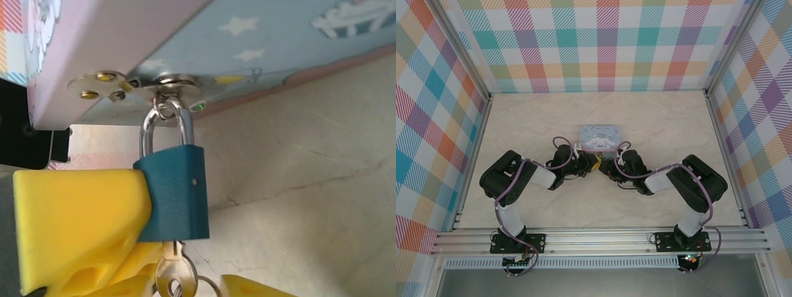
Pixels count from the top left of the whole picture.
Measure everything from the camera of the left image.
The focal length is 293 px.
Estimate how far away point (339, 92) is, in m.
0.086
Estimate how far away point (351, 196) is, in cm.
8.5
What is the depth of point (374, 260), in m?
0.081
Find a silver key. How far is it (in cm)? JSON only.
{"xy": [175, 275], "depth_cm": 8.4}
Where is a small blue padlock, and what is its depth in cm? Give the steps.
Position in the image: (172, 193)
Edge pixels: (142, 171), (204, 166)
Size in pixels = sqrt((204 - 142)**2 + (171 - 166)**2) = 62 px
Real size ~ 1.7 cm
Depth = focal length * real size / size in pixels = 293 * 1.7 / 62 = 8.0 cm
